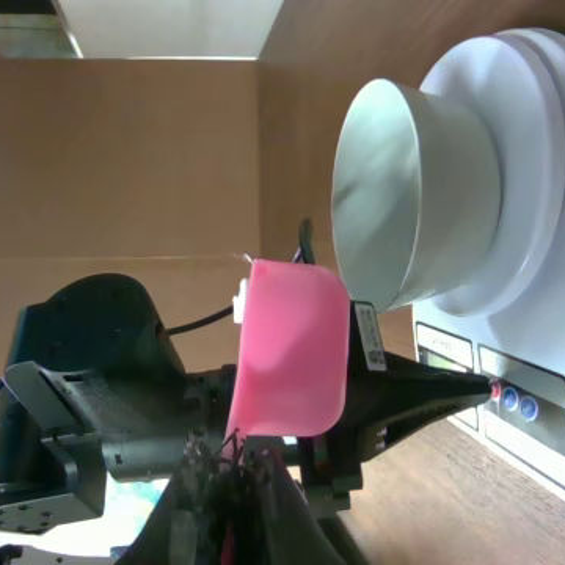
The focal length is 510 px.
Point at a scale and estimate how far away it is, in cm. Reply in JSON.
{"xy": [517, 327], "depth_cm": 24.9}
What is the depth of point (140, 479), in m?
0.270
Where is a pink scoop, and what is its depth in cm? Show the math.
Position in the image: (297, 314)
Endpoints: (282, 435), (307, 265)
Apparent size = √((307 − 282)² + (435 − 265)²) = 172 px
Real size ≈ 3.7 cm
Depth = focal length × real size ÷ apparent size = 510 × 3.7 ÷ 172 = 11.0 cm
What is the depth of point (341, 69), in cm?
56.1
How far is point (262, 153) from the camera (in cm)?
104.2
